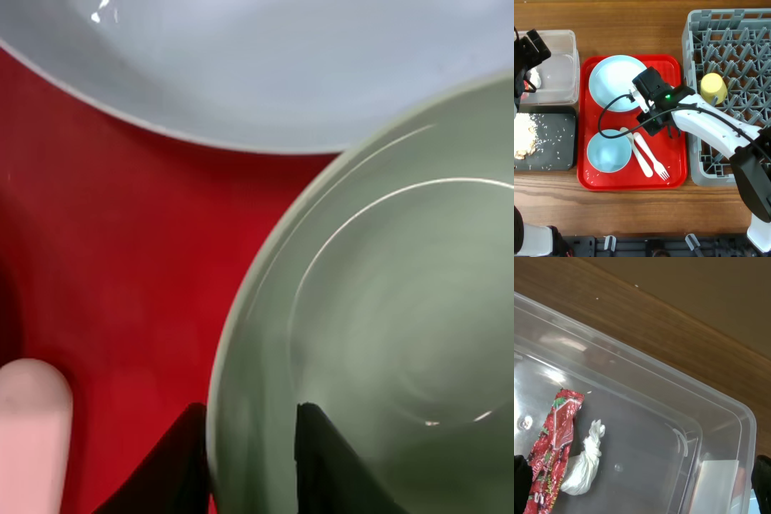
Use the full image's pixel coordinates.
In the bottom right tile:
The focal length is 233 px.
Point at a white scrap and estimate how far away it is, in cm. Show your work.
Position in the image: (584, 464)
Edge pixels: (573, 495), (597, 419)
Apparent size = sqrt((597 - 573)**2 + (495 - 419)**2) = 80 px
Real size ~ 8.1 cm
Distance = focal length * real size / apparent size = 233 * 8.1 / 80 = 23.6 cm
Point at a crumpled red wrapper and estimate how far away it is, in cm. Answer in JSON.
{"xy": [552, 446], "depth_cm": 24.4}
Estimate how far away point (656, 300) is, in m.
0.398
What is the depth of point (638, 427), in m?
0.300
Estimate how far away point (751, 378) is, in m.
0.383
